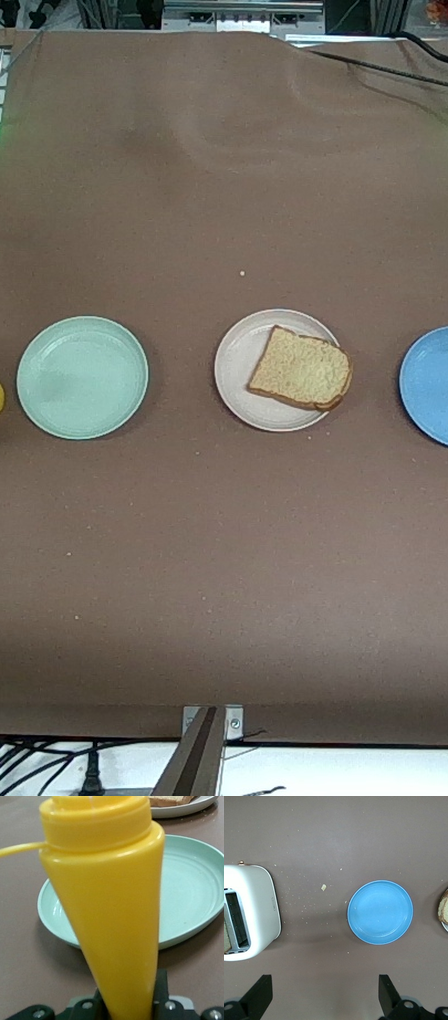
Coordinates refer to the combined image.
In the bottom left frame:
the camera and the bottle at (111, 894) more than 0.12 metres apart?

no

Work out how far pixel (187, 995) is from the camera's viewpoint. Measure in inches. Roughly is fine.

approx. 8 inches

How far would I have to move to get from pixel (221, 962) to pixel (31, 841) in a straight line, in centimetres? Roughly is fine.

approx. 39 centimetres

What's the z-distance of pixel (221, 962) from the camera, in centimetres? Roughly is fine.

approx. 20 centimetres

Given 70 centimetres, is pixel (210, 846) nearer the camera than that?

yes

